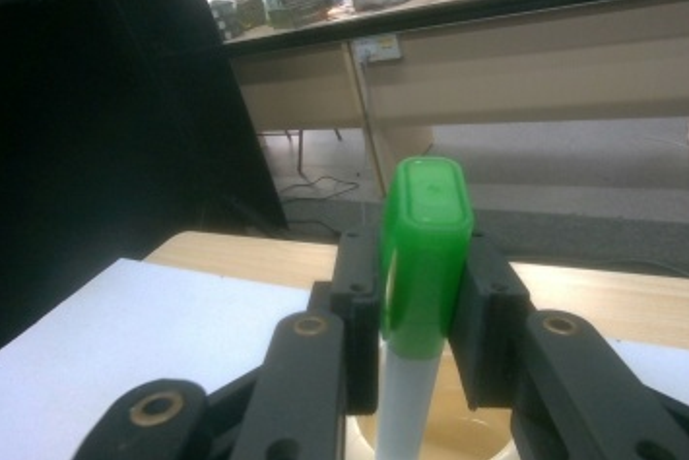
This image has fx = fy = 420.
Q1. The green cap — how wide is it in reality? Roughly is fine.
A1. 17 millimetres

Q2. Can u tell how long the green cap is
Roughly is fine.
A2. 47 millimetres

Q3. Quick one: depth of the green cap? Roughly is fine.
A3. 82 millimetres

